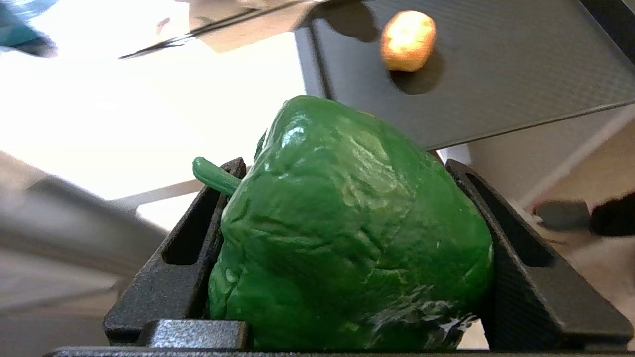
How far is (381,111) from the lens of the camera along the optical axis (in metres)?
0.414

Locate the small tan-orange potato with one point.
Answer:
(408,40)

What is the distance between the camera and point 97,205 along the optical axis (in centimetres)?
42.6

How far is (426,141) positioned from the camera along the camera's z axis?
1.270ft

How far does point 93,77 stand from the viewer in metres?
0.535

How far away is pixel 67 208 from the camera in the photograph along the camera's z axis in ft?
1.430

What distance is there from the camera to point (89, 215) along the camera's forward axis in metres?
0.421

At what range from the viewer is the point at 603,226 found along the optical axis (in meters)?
0.318

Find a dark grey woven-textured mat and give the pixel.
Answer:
(521, 65)

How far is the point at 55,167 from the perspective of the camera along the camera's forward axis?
1.560 ft

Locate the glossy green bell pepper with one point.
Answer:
[347, 233]
